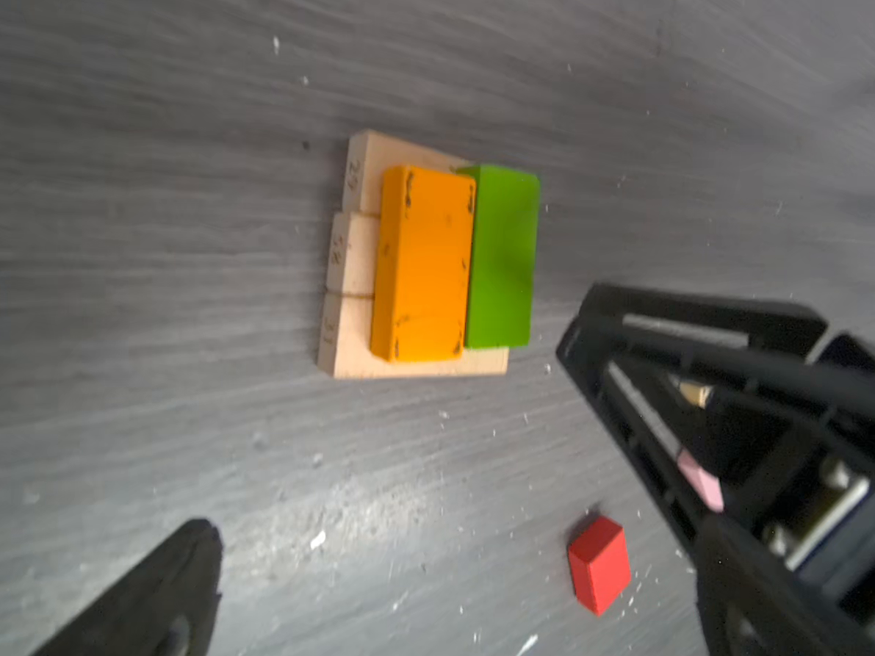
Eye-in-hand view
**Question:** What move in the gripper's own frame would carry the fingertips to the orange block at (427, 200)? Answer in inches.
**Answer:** 0.2 inches to the left, 1.4 inches up and 3.5 inches forward to reach the orange block at (427, 200).

